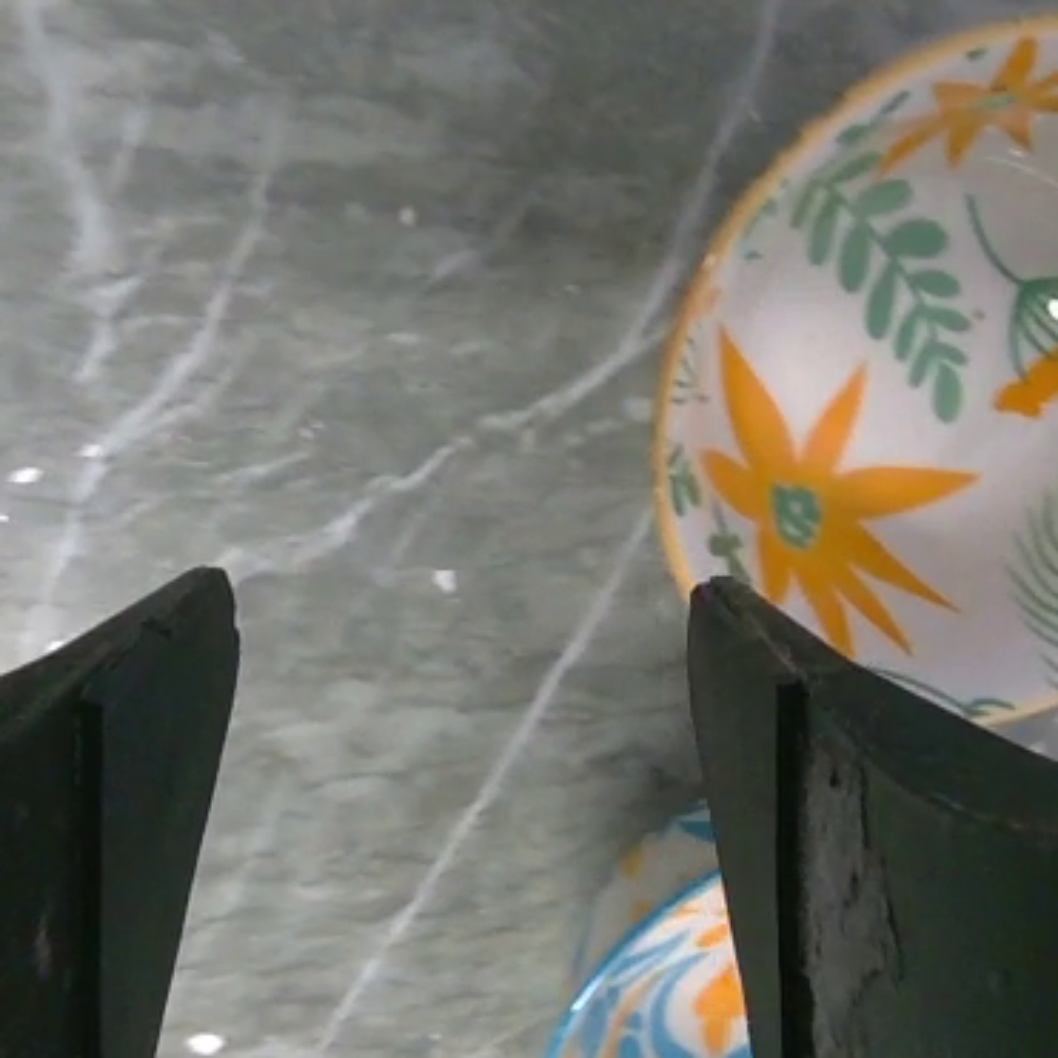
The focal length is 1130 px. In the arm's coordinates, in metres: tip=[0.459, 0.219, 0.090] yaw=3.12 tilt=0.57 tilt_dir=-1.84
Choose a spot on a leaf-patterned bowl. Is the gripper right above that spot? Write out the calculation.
Leaf-patterned bowl: pixel (1005, 355)
Spot straight below the gripper: (426, 416)
Error right in the image ≈ 0.115 m
Error up in the image ≈ 0.012 m
Image right, in the arm's axes = (cos(yaw), sin(yaw)) = (cos(3.12), sin(3.12)) = (-1.000, 0.022)
Image up, in the arm's axes = (-sin(yaw), cos(yaw)) = (-0.022, -1.000)
Move = error right × image right + error up × image up = 0.115 × (-1.000, 0.022) + 0.012 × (-0.022, -1.000) = (-0.115, -0.009) m
Goal = tip + move = (0.459, 0.219) + (-0.115, -0.009) = (0.344, 0.210) m
Distance to move = √((-0.115)² + (-0.009)²) = 0.115 m
Lined up (within 0.02 m)? 0.115 ≥ 0.02, so no
